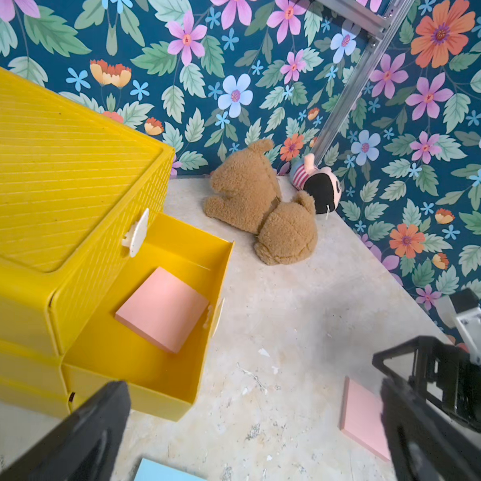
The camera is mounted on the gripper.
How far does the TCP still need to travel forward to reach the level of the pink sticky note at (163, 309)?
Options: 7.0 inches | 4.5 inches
7.0 inches
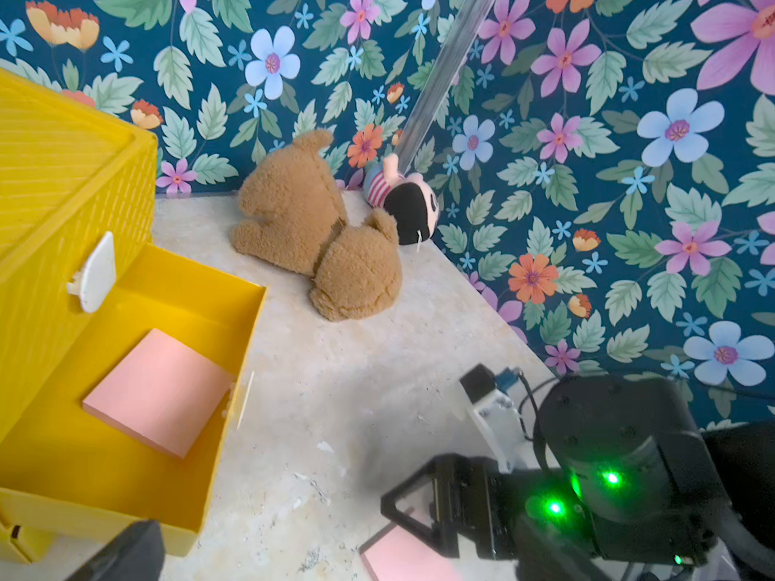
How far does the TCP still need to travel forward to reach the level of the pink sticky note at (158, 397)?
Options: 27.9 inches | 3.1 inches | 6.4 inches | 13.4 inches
6.4 inches
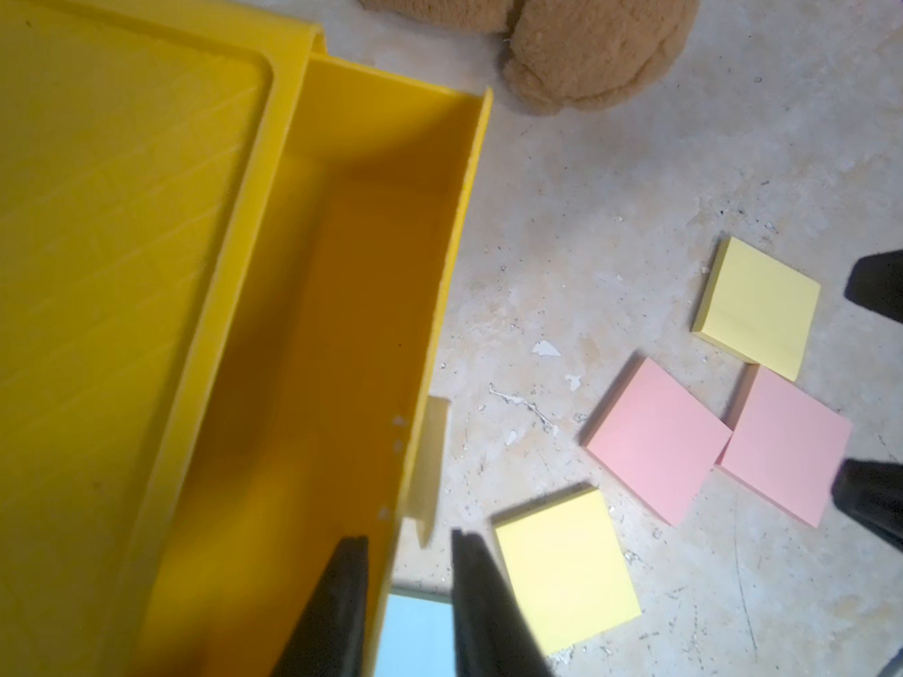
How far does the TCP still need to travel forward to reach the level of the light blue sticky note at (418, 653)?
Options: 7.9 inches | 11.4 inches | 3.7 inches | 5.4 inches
3.7 inches
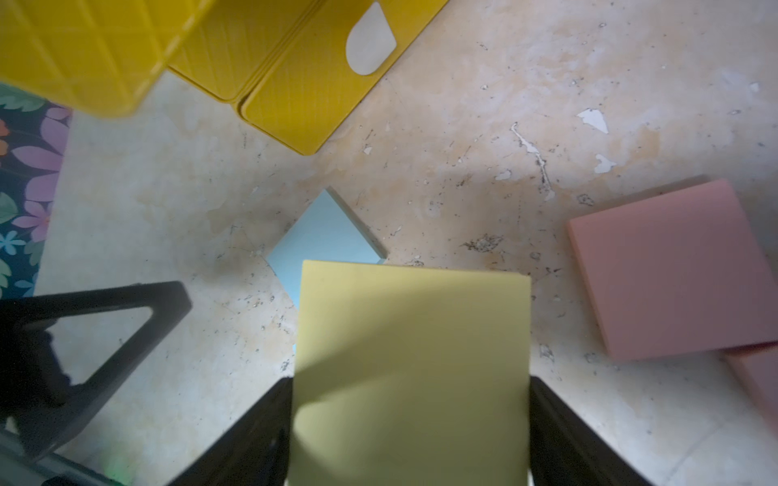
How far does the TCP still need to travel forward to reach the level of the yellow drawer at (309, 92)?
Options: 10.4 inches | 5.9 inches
5.9 inches
